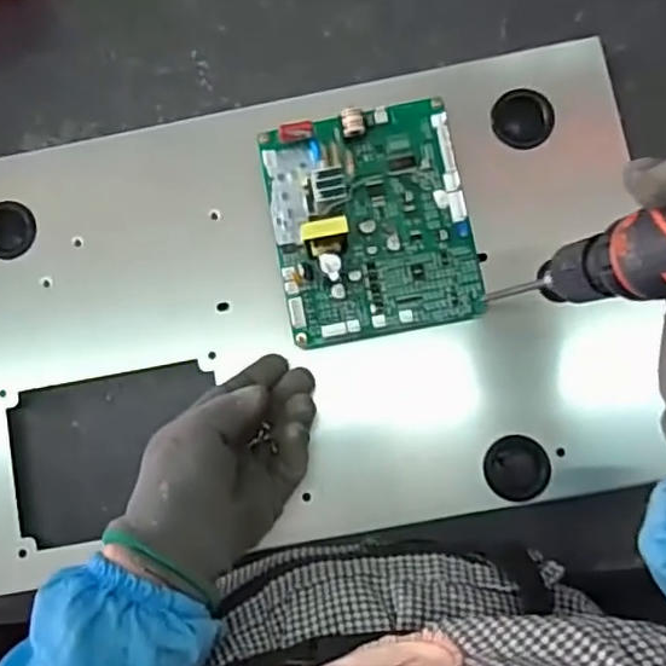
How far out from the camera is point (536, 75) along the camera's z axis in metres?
0.52

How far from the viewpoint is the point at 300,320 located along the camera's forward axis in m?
0.47

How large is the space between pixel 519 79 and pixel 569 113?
43 mm

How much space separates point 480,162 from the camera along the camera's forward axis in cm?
52.1

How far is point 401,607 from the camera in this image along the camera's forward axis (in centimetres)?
37.6

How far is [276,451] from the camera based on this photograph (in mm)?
448

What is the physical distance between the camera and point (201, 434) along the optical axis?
400mm

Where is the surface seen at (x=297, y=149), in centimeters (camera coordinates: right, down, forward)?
(-2.7, -12.4, 49.1)

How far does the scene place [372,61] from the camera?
1.806ft

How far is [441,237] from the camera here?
0.48m

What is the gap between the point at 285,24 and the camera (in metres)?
0.55

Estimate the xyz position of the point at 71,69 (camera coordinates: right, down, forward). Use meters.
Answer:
(-0.201, -0.200, 0.537)

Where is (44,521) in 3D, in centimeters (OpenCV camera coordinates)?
(-20.0, 12.9, 48.2)
